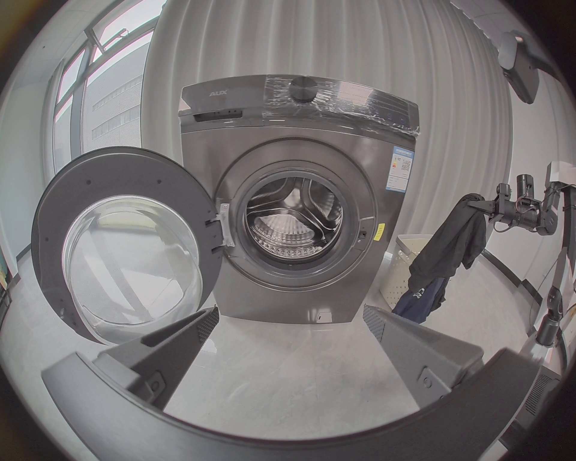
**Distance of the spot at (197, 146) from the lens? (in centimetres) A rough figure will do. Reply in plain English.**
The spot at (197, 146) lies at roughly 31 cm from the camera.

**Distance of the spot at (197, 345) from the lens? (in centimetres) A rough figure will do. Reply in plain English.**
The spot at (197, 345) lies at roughly 7 cm from the camera.

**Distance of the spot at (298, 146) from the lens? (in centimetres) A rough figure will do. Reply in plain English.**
The spot at (298, 146) lies at roughly 32 cm from the camera.

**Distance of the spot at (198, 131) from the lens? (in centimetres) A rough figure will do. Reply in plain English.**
The spot at (198, 131) lies at roughly 30 cm from the camera.

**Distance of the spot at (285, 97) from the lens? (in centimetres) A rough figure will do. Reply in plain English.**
The spot at (285, 97) lies at roughly 26 cm from the camera.

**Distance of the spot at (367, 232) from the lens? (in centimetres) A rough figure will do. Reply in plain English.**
The spot at (367, 232) lies at roughly 41 cm from the camera.

